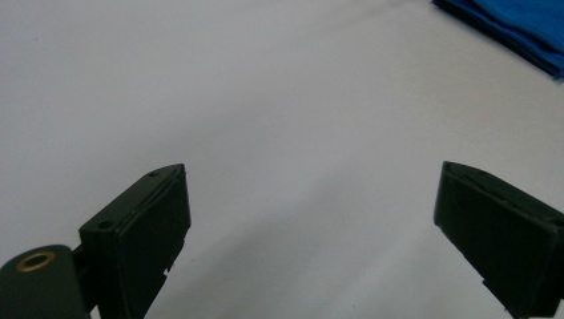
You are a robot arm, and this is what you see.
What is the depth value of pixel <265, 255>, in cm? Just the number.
13.3
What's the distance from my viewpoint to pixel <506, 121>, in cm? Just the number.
19.5
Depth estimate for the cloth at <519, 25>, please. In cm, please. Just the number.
23.9
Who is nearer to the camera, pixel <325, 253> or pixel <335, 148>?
pixel <325, 253>
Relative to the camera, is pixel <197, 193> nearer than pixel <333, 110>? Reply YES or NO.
YES.
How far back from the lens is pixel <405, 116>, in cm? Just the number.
19.1
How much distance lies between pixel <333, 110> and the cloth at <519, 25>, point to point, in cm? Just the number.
18.9
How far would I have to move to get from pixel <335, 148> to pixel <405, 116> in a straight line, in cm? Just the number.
5.7
